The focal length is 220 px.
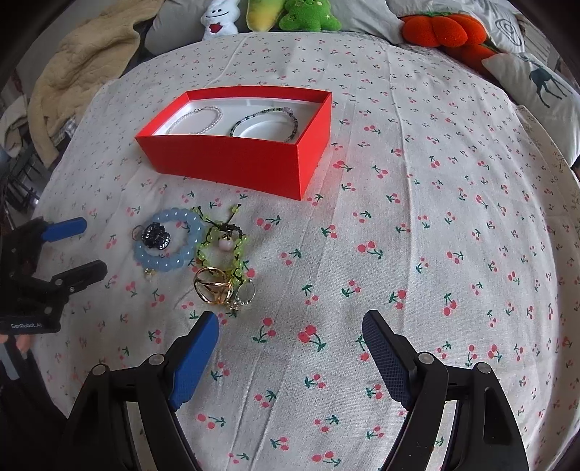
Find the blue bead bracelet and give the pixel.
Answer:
[169, 245]

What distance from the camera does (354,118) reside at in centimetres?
21.7

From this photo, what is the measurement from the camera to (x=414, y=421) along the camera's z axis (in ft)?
0.138

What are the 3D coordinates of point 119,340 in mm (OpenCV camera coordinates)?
(-140, 69, 132)

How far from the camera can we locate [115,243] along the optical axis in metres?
0.176

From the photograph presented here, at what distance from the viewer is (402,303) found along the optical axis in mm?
140

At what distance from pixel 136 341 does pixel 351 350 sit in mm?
157

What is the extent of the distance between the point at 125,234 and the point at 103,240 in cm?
3.6

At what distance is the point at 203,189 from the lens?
0.190 meters

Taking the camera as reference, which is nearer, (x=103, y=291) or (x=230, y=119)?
(x=103, y=291)

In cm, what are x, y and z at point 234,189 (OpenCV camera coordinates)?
(-5.0, -5.8, 18.6)

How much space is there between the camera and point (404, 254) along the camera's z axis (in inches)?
5.98

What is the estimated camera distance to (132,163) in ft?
0.708

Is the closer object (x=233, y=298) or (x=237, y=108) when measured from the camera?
(x=233, y=298)

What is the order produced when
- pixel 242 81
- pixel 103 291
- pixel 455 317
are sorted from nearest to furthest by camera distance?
pixel 455 317 < pixel 103 291 < pixel 242 81

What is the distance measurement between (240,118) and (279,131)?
0.050 meters

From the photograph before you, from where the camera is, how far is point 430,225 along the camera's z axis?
0.529ft

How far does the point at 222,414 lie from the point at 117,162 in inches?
12.72
